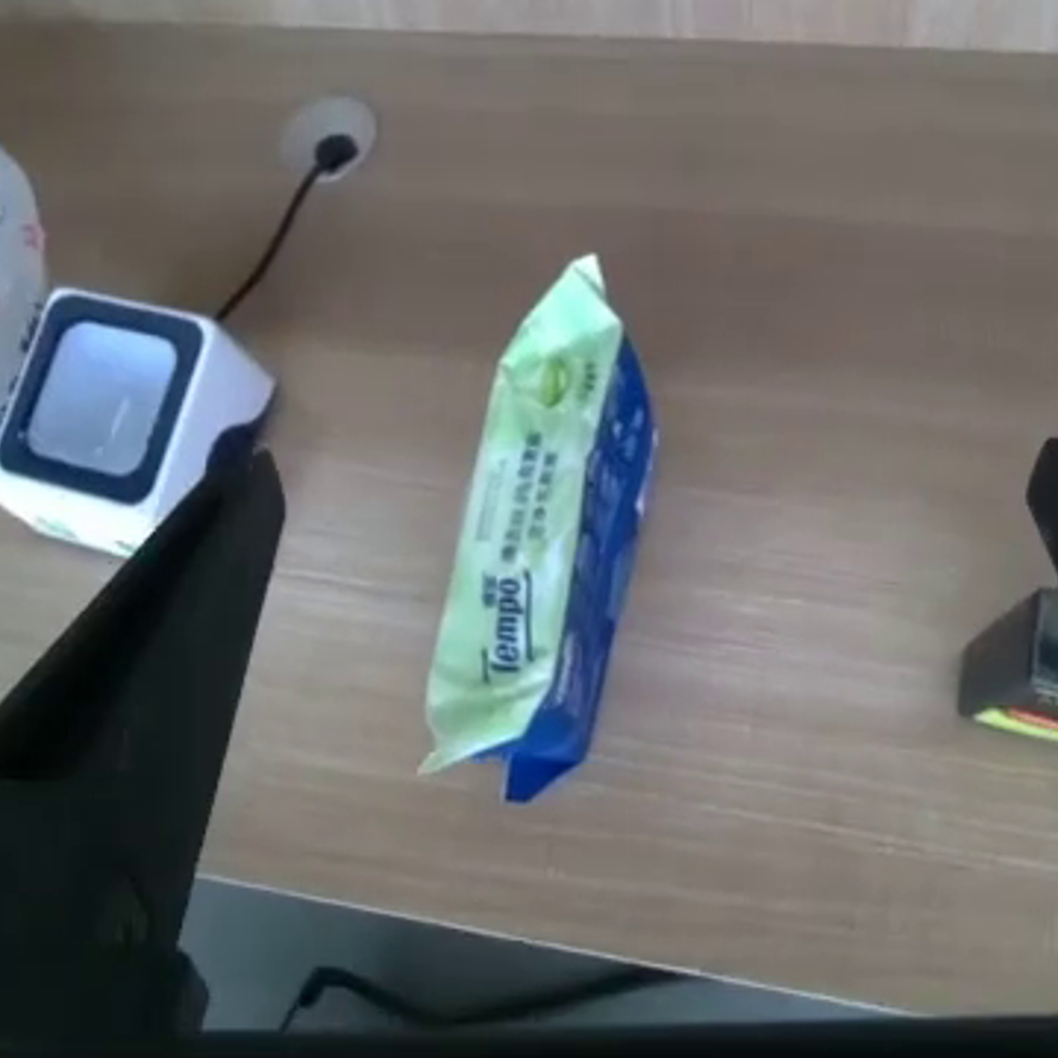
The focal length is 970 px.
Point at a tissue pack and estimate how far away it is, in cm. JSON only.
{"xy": [548, 545], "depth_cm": 35.1}
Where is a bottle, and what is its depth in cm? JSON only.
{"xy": [1053, 671], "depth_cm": 31.9}
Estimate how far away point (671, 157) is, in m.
0.520
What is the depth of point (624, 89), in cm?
53.6
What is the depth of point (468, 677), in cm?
34.2
